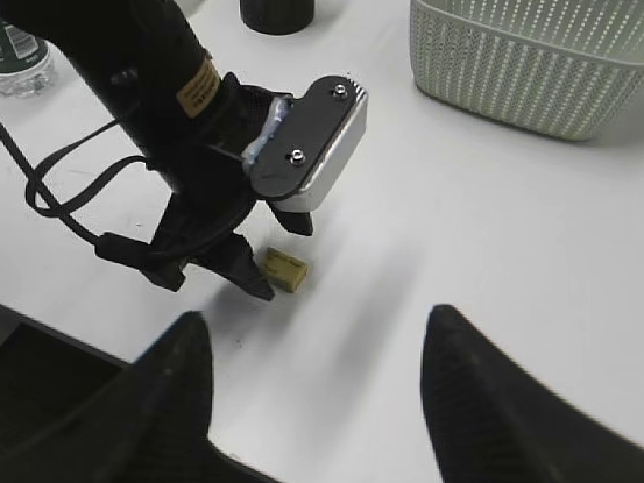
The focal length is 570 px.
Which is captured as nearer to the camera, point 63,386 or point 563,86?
point 563,86

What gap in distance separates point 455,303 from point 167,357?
312 mm

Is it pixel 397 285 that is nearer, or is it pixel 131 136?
pixel 131 136

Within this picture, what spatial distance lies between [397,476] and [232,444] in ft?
0.309

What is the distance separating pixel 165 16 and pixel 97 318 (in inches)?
8.53

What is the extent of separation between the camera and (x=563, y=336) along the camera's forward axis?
1.213ft

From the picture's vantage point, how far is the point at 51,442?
74 mm

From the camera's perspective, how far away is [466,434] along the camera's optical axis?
0.095m

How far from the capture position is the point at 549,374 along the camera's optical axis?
1.161 feet

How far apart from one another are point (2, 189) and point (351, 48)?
33.7cm

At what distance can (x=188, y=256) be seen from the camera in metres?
0.297

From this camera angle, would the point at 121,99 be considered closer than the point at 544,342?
Yes

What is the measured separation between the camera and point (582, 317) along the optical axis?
0.379 metres

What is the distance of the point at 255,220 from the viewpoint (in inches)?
16.84

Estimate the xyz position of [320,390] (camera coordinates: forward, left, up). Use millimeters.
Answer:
(347, 1, -90)

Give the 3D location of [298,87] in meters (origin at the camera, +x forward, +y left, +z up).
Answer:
(0.529, 0.022, 0.142)

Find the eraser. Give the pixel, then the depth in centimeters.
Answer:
[287,269], 38.3 centimeters

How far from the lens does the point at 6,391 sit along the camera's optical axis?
1043 mm
